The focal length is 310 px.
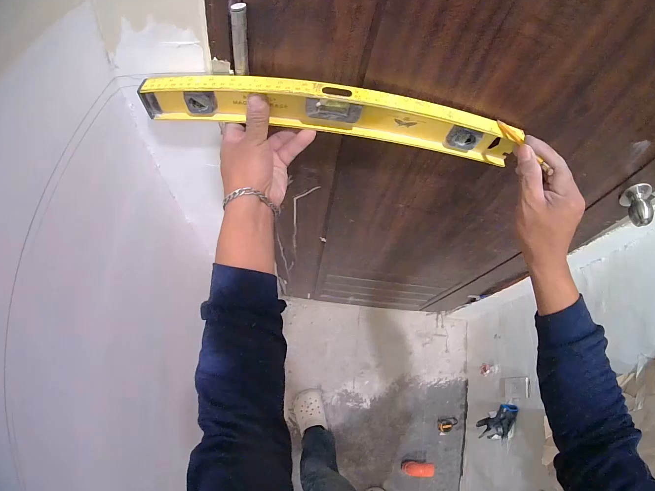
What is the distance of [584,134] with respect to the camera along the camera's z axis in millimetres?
265

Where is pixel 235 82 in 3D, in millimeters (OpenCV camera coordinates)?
(-99, -160, 267)

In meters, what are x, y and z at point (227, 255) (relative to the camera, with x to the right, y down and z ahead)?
(-0.096, 0.010, 0.282)

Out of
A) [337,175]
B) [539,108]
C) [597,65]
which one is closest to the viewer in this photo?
[597,65]

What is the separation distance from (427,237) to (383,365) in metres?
0.795

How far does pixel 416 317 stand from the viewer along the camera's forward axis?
127.6 cm

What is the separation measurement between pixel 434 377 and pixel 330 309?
545 millimetres

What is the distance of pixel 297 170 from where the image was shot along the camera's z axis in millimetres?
437

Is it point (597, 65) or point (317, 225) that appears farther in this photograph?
point (317, 225)

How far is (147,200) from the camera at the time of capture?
453 millimetres

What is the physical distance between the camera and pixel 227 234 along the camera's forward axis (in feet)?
0.930

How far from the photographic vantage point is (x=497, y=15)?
6.89 inches

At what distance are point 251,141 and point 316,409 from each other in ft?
3.563

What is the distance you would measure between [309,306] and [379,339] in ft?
1.086

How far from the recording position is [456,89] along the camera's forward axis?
267mm

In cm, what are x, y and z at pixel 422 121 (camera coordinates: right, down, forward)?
(9.9, -13.3, 29.7)

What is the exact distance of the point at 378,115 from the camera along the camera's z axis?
299 millimetres

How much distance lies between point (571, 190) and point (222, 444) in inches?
16.31

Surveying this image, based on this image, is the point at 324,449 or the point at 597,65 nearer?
the point at 597,65

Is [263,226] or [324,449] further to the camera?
[324,449]

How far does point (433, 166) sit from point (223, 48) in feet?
0.996

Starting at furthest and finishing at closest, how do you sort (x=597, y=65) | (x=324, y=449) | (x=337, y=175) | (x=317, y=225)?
(x=324, y=449) → (x=317, y=225) → (x=337, y=175) → (x=597, y=65)

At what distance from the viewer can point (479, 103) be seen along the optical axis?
0.903ft
